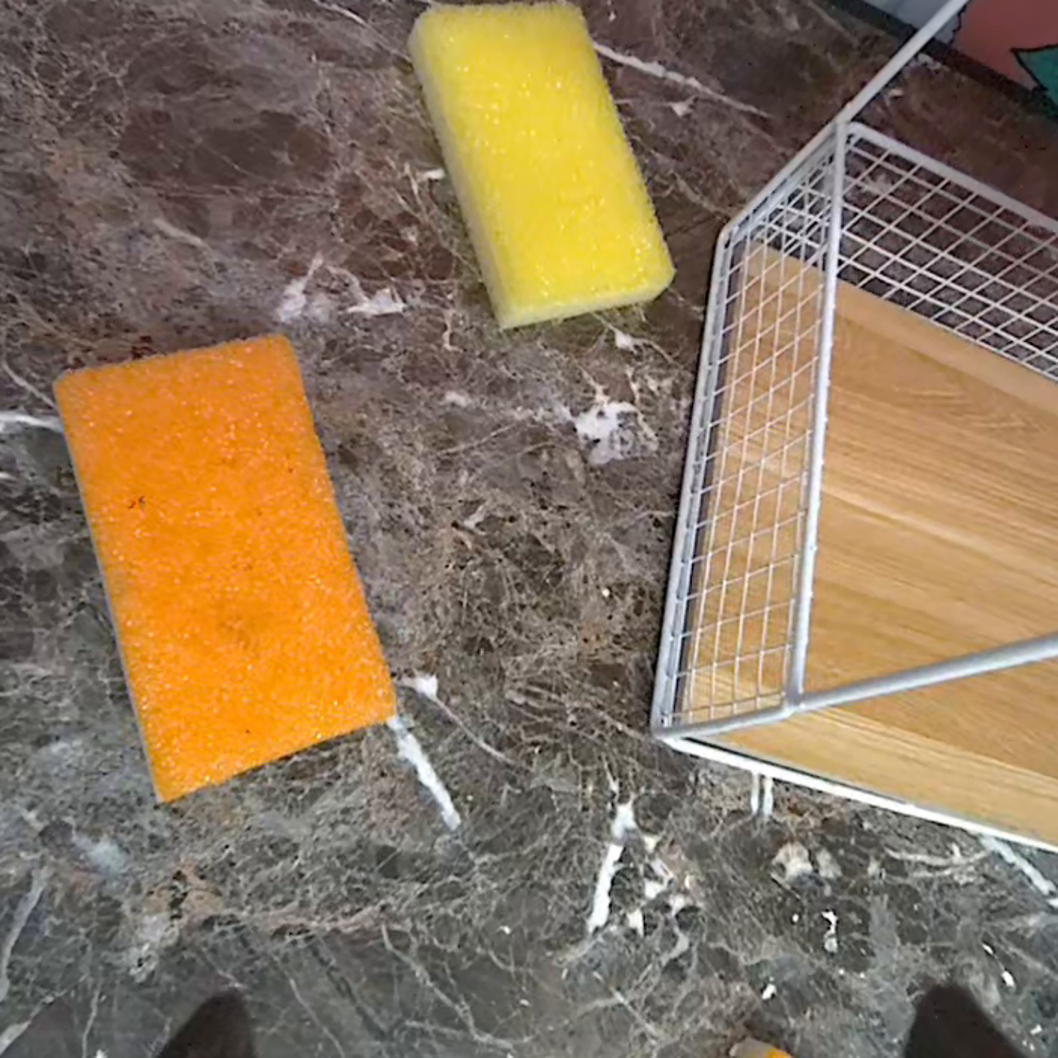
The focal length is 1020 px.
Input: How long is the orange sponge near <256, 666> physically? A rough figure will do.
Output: 0.11 metres
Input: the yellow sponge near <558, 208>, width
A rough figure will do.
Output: 0.07 metres
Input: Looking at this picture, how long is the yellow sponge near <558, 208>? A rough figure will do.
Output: 0.12 metres
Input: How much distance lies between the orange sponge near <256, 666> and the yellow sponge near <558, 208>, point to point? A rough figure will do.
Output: 0.19 metres
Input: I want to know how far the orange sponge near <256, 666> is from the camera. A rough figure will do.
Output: 0.29 metres
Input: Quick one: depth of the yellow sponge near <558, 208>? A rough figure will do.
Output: 0.37 metres
